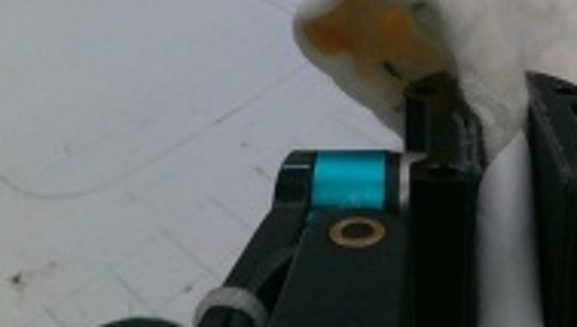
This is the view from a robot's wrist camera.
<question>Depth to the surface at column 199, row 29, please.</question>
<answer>I'd estimate 32.7 centimetres.</answer>
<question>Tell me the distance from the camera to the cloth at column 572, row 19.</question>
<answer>It's roughly 18.2 centimetres from the lens.</answer>
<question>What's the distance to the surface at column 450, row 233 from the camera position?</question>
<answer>Somewhere near 7.6 centimetres.</answer>
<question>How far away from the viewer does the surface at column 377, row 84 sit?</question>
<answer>13.2 centimetres.</answer>
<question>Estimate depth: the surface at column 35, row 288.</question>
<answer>I'd say 22.6 centimetres.</answer>
